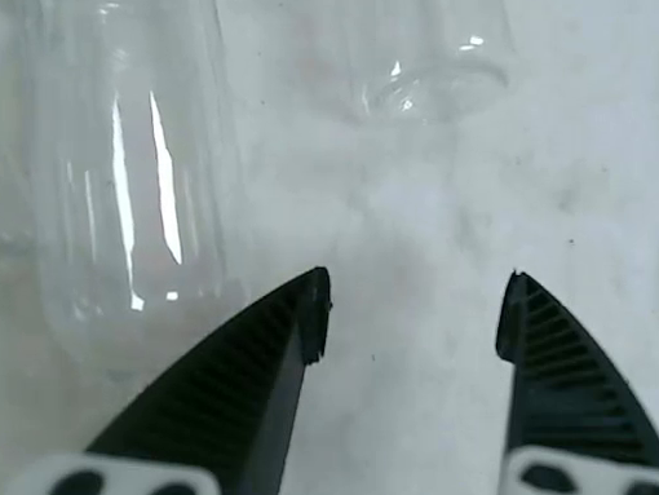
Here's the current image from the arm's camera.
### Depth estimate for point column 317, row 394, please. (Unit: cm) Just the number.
15.1

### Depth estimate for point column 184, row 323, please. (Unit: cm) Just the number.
15.0

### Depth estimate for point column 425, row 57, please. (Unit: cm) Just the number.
17.2

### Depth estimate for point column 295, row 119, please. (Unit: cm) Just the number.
16.7

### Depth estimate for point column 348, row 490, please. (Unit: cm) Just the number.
14.7

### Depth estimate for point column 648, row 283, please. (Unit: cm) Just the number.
16.6

